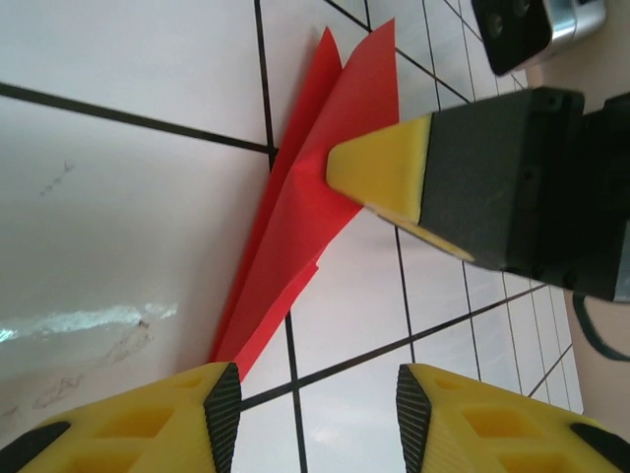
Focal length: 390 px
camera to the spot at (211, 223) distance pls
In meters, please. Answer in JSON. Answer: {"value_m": 0.142}
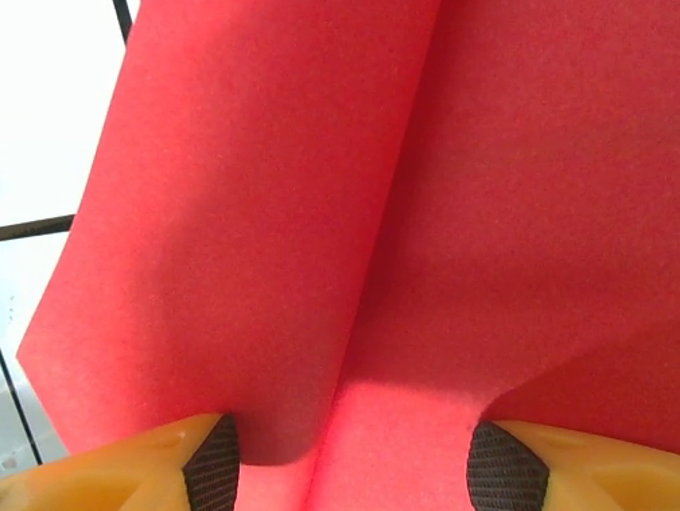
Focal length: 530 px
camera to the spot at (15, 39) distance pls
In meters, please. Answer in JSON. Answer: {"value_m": 0.121}
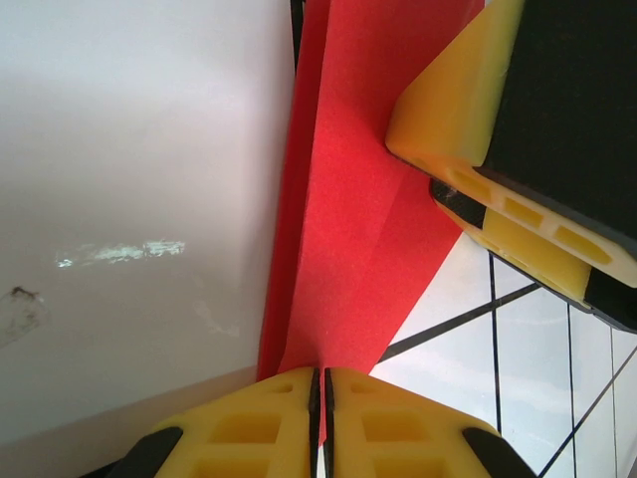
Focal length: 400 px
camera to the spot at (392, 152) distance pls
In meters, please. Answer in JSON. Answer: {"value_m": 0.106}
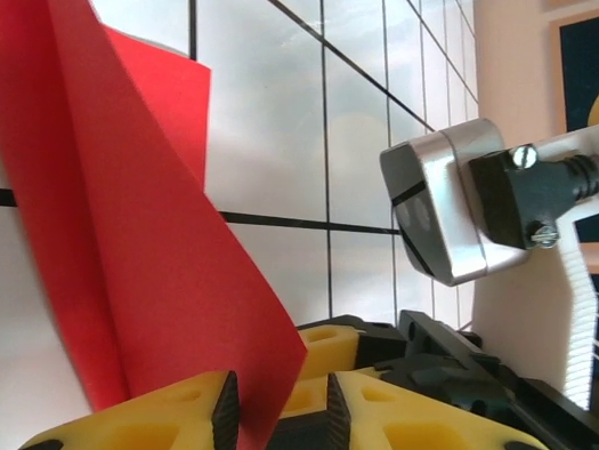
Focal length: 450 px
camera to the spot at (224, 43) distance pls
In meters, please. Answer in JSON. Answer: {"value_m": 0.171}
